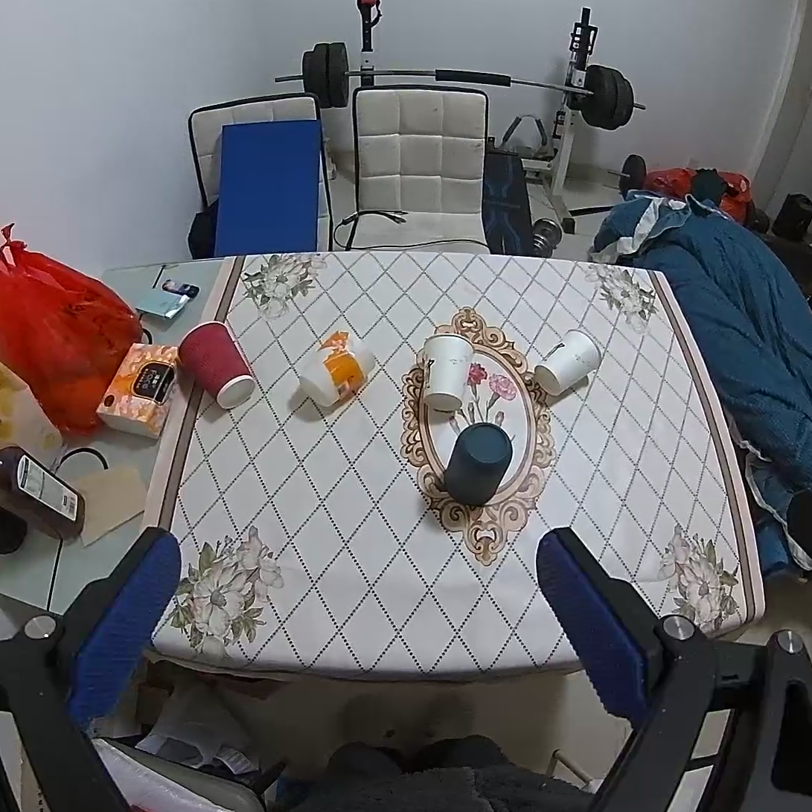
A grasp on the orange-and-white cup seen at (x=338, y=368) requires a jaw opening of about 102 mm.
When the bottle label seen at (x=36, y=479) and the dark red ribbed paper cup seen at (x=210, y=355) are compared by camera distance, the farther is the dark red ribbed paper cup.
